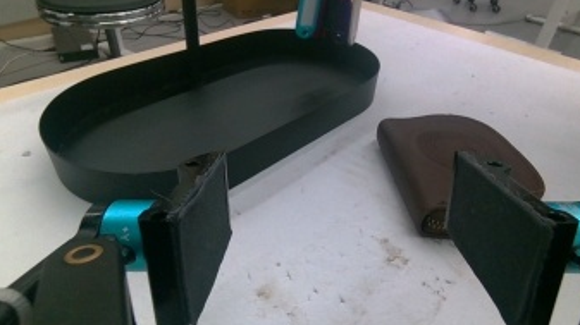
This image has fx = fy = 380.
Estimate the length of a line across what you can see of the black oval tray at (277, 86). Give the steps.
True size ≈ 27.6 cm
Opposite edges: (51, 161), (377, 72)
Size in the image = √((377 − 51)² + (161 − 72)²) = 338 px
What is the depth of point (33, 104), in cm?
31.6
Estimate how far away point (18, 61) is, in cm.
180.5
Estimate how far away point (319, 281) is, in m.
0.196
